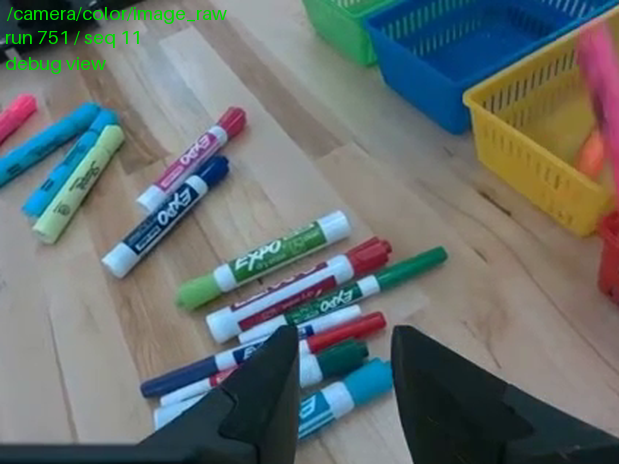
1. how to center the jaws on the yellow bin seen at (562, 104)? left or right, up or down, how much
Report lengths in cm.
right: 17.9 cm; up: 4.1 cm
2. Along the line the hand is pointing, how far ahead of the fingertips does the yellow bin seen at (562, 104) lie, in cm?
26.5 cm
